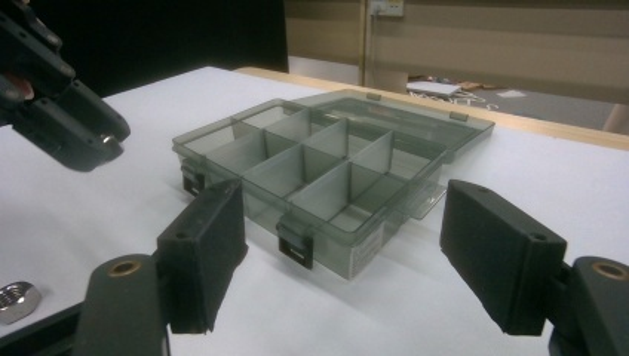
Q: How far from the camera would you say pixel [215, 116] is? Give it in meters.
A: 0.433 meters
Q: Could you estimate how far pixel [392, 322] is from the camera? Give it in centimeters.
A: 17.5 centimeters
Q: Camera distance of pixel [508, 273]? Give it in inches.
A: 2.8 inches
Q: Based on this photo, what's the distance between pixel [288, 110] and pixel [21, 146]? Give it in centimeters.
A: 32.0 centimeters
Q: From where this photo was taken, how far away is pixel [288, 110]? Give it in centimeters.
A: 35.9 centimeters
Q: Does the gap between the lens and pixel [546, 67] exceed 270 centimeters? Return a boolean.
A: False
